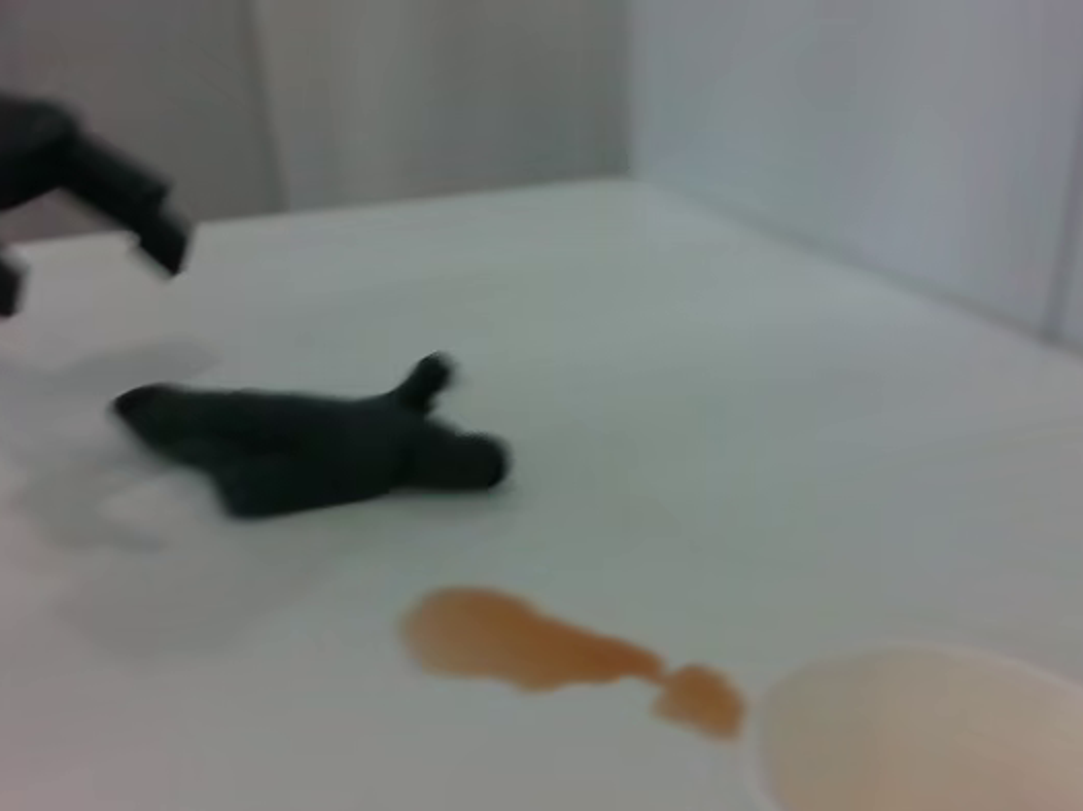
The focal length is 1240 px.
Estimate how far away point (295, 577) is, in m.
0.430
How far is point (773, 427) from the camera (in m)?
0.568
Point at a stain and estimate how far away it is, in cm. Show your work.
Pixel: (464, 632)
Endpoints: (407, 619), (740, 694)
Apparent size = sqrt((740 - 407)**2 + (694 - 619)**2) = 341 px
True size ~ 11.0 cm
Distance = focal length * true size / apparent size = 1240 * 11.0 / 341 = 40.0 cm
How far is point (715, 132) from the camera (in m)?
0.910
